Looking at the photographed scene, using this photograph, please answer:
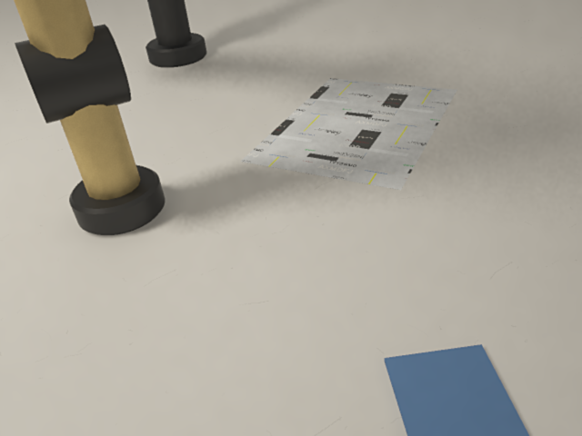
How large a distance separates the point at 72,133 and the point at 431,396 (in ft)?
1.30

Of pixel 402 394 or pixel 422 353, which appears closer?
pixel 402 394

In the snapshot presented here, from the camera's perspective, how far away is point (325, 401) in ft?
1.17

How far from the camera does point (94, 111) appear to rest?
0.48m

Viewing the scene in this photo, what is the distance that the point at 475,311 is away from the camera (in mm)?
410

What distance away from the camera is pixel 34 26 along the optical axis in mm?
430

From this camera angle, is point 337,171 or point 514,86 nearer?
point 337,171

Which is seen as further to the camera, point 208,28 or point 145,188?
point 208,28

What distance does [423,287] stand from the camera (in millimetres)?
437

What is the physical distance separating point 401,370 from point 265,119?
0.47m

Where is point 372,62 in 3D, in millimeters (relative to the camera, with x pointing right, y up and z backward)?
(145, 279, -902)

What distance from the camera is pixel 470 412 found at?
13.18 inches

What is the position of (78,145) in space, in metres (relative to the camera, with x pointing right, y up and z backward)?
(-0.209, 0.071, -0.497)

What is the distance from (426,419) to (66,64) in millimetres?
410

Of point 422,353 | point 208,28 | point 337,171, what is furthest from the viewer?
point 208,28

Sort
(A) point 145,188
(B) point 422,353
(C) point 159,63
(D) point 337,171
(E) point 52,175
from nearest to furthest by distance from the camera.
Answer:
(B) point 422,353 → (A) point 145,188 → (D) point 337,171 → (E) point 52,175 → (C) point 159,63

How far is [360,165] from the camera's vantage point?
61.2 cm

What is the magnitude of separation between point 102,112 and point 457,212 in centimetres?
36.8

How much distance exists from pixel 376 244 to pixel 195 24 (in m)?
0.94

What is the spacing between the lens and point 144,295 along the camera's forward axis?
18.08 inches

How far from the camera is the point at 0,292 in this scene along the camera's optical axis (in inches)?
18.88

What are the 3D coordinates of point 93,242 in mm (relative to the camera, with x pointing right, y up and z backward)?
(-209, -25, -533)

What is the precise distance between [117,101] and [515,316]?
40.5 cm
